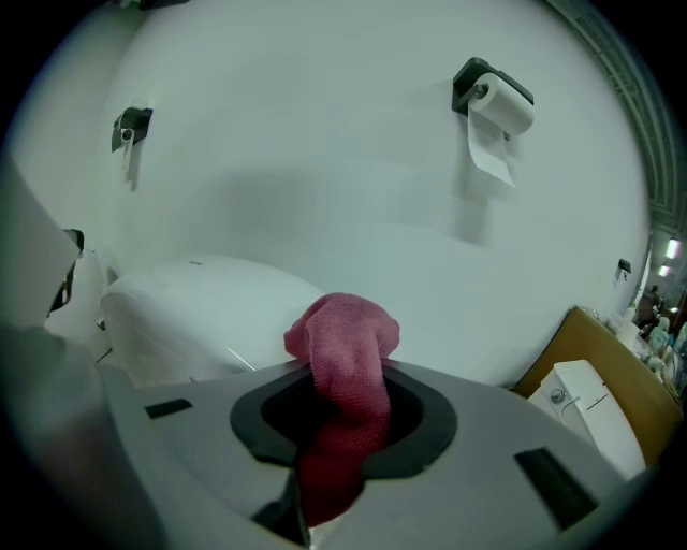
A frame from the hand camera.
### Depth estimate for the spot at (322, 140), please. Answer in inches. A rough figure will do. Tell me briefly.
The distance between the lens and the spot at (322, 140) is 10 inches.

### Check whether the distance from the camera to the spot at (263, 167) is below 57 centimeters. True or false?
True.

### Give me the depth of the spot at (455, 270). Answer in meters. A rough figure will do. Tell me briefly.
From the lens, the spot at (455, 270) is about 0.34 meters away.

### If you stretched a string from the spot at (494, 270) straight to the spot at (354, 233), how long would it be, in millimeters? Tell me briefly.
The estimated distance from the spot at (354, 233) to the spot at (494, 270) is 366 millimeters.

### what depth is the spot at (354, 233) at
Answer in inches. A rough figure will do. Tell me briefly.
In this image, the depth of the spot at (354, 233) is roughly 13 inches.

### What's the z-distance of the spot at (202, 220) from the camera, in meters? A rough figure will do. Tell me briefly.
The spot at (202, 220) lies at roughly 0.33 meters from the camera.

